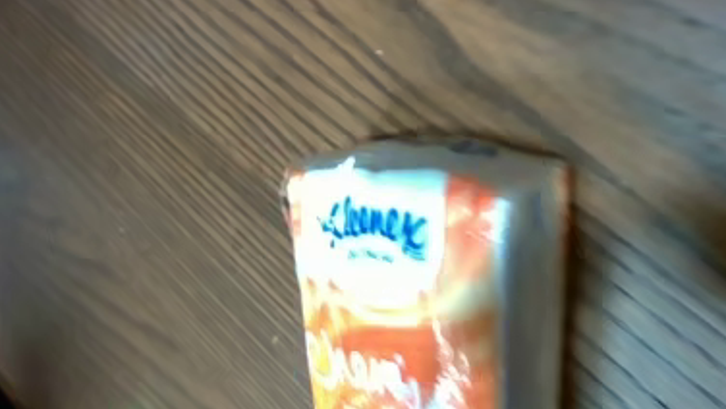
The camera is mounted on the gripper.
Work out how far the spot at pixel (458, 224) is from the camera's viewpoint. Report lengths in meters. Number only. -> 0.105
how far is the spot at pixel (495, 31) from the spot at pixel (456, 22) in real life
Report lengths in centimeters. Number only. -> 0.9
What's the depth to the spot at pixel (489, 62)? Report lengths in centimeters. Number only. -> 11.8
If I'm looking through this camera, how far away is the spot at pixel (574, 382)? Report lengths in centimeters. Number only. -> 12.5
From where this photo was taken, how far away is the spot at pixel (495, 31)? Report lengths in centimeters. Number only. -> 11.6
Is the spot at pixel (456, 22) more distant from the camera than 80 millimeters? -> yes
